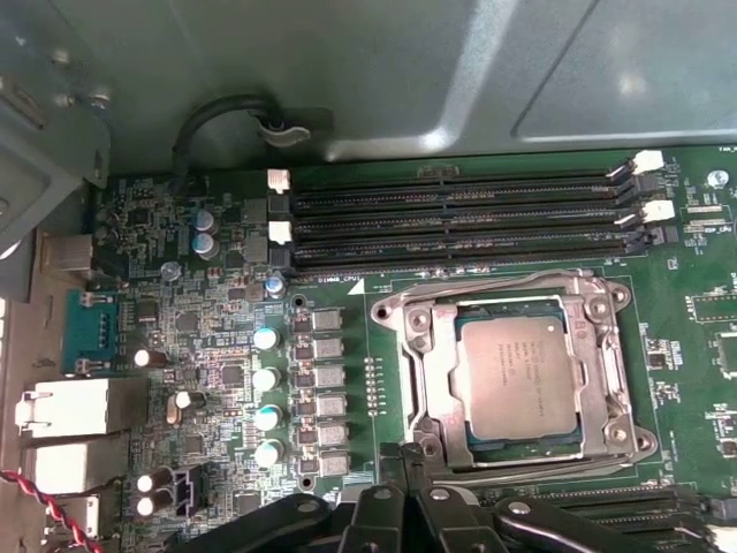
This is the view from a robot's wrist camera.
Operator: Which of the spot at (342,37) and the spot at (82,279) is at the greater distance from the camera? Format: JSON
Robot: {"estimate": "spot at (82,279)"}
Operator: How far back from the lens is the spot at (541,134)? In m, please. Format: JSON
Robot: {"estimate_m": 0.182}
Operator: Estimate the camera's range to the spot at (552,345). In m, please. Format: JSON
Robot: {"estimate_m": 0.168}
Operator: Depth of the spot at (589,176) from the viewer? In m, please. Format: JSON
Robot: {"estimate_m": 0.186}
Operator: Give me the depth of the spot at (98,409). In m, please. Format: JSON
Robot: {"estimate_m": 0.140}
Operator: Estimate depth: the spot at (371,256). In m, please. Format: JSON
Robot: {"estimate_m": 0.180}
